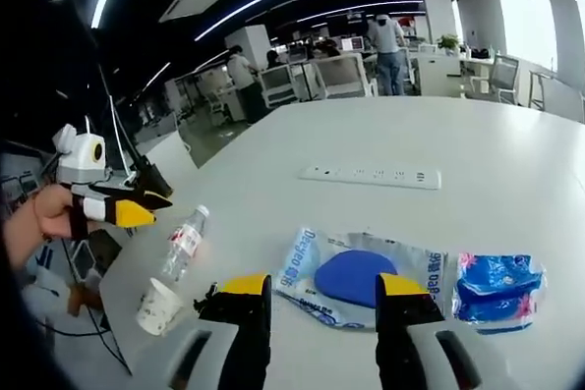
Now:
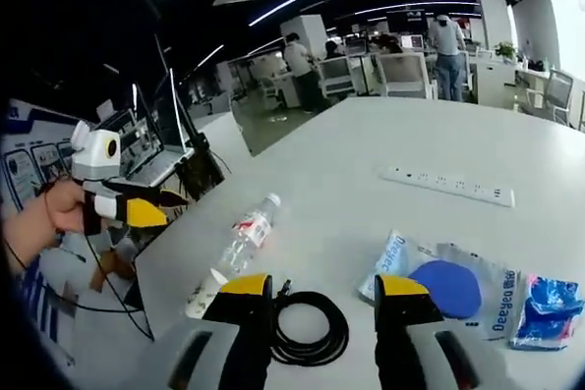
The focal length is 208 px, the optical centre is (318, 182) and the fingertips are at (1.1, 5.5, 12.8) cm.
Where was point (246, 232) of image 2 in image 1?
[179, 242]
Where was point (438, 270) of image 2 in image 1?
[350, 260]
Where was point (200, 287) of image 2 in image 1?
[144, 294]
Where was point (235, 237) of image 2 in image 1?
[170, 248]
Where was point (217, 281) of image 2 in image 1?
[157, 289]
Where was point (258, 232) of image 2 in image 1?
[189, 242]
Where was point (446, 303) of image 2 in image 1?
[359, 292]
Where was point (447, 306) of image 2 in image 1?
[361, 295]
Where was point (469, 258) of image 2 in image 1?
[384, 245]
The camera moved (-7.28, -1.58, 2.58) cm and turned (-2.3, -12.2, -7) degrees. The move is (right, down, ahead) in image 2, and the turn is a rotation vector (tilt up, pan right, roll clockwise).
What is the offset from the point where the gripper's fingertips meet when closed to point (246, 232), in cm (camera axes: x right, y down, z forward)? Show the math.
Same point in image 1: (179, 242)
Lens distortion: too large to triangulate
Depth by eye ≈ 32.6 cm
Right of the camera ≈ -12.0 cm
Down from the camera ≈ 8.3 cm
From the fingertips = (right, down, depth) - fingertips = (-12.0, 8.3, 32.6) - (1.1, 5.5, 12.8) = (-13.1, 2.8, 19.8) cm
Is that point where the fingertips would close? no
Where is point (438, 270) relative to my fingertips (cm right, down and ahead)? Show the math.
Same point in image 1: (350, 260)
Lens distortion: too large to triangulate
Depth by eye ≈ 22.0 cm
Right of the camera ≈ 15.6 cm
Down from the camera ≈ 11.5 cm
From the fingertips = (right, down, depth) - fingertips = (15.6, 11.5, 22.0) - (1.1, 5.5, 12.8) = (14.5, 6.0, 9.2) cm
Is that point where the fingertips would close? no
